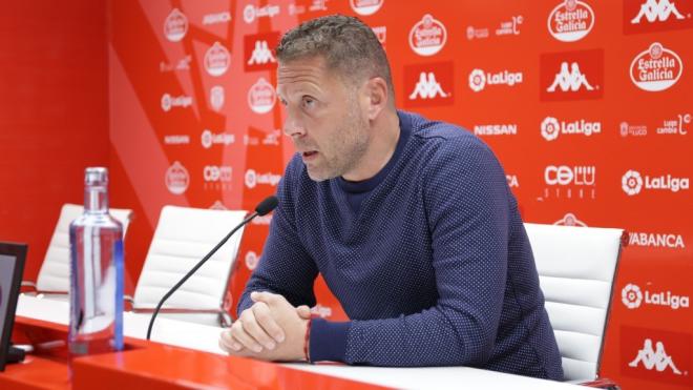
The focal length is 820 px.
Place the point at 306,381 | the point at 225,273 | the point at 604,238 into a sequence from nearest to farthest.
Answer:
the point at 306,381
the point at 604,238
the point at 225,273

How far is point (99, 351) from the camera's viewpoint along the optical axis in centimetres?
134

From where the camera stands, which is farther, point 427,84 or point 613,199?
point 427,84

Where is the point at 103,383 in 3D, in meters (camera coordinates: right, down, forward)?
(-0.36, 0.28, 1.22)

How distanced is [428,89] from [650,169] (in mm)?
1201

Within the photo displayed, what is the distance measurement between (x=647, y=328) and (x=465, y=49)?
1.50 meters

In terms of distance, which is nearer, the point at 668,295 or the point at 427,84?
the point at 668,295

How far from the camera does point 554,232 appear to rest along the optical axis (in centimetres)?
214

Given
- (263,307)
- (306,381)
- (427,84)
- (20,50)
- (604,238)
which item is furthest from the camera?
(20,50)

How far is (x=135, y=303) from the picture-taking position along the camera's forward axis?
3.37m

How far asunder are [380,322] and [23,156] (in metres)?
4.32

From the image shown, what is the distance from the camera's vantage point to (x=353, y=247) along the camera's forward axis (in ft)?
6.03

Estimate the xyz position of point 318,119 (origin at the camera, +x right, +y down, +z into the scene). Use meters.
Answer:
(-0.06, -0.16, 1.76)

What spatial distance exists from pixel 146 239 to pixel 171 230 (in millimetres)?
2125

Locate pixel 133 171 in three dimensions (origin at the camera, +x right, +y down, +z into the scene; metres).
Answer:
(-1.45, -0.16, 5.62)

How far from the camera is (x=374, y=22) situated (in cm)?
429

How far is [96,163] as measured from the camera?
224 inches

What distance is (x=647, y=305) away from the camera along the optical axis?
132 inches

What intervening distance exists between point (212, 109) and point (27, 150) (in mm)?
1258

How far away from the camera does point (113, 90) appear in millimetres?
5750

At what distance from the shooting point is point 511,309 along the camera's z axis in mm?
1787

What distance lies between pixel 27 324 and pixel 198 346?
0.34 meters

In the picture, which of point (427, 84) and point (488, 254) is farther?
point (427, 84)
